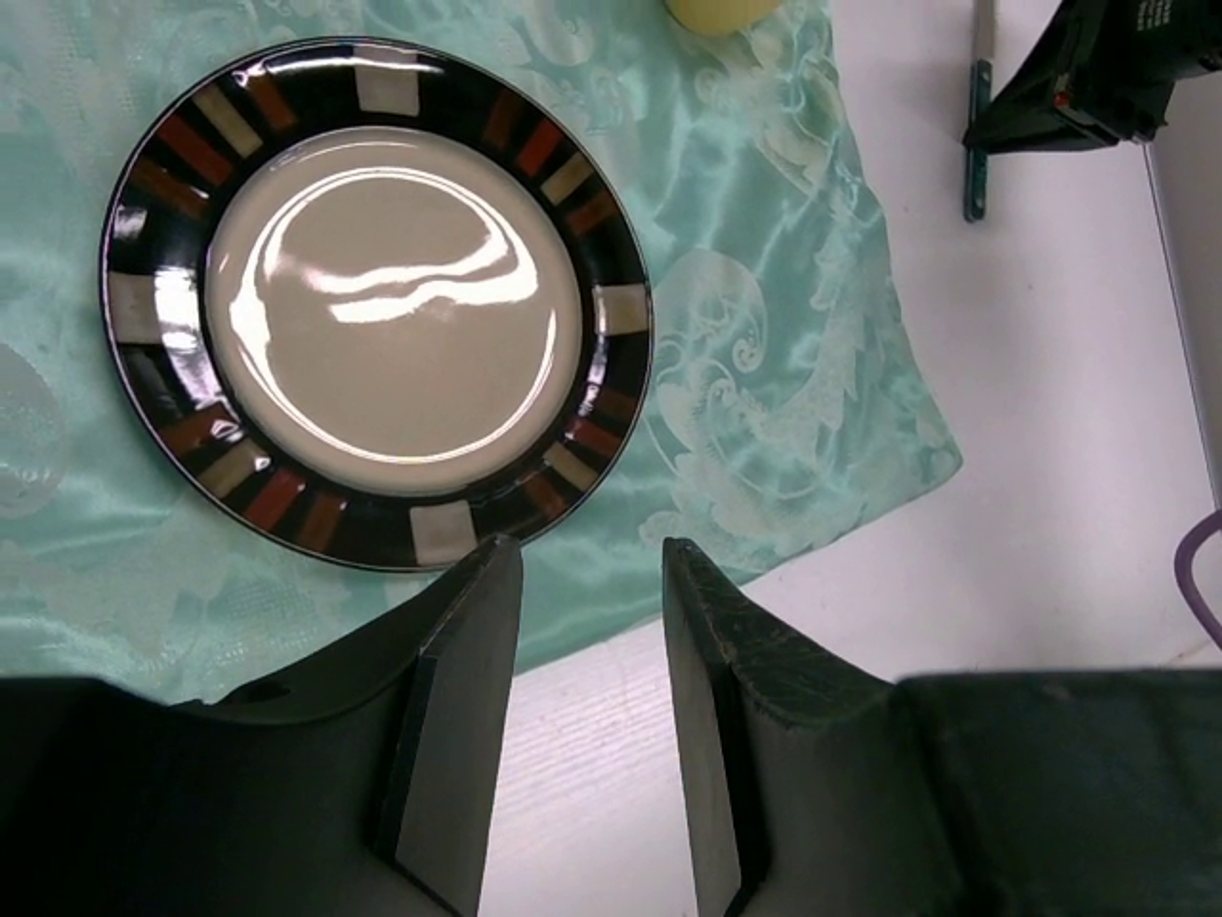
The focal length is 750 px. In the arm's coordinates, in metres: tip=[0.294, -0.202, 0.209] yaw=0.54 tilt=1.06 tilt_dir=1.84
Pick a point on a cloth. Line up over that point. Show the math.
Cloth: at (791, 425)
Going straight down, the gripper lands at: (418, 553)
Error right in the image ≈ 0.205 m
Error up in the image ≈ 0.070 m
Image right, in the arm's axes = (cos(yaw), sin(yaw)) = (cos(0.54), sin(0.54)) = (0.858, 0.514)
Image up, in the arm's axes = (-sin(yaw), cos(yaw)) = (-0.514, 0.858)
Move = error right × image right + error up × image up = 0.205 × (0.858, 0.514) + 0.070 × (-0.514, 0.858) = (0.140, 0.165) m
Goal = tip + move = (0.294, -0.202) + (0.140, 0.165) = (0.434, -0.037) m
Distance to move = √(0.140² + 0.165²) = 0.216 m
Already lined up (within 0.02 m)? 0.216 ≥ 0.02, so no
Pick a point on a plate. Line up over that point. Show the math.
Plate: at (379, 314)
Going straight down, the gripper lands at: (418, 553)
Error right in the image ≈ -0.017 m
Error up in the image ≈ 0.102 m
Image right, in the arm's axes = (cos(yaw), sin(yaw)) = (cos(0.54), sin(0.54)) = (0.858, 0.514)
Image up, in the arm's axes = (-sin(yaw), cos(yaw)) = (-0.514, 0.858)
Move = error right × image right + error up × image up = -0.017 × (0.858, 0.514) + 0.102 × (-0.514, 0.858) = (-0.067, 0.079) m
Goal = tip + move = (0.294, -0.202) + (-0.067, 0.079) = (0.227, -0.123) m
Distance to move = √((-0.067)² + 0.079²) = 0.104 m
Already lined up (within 0.02 m)? 0.104 ≥ 0.02, so no
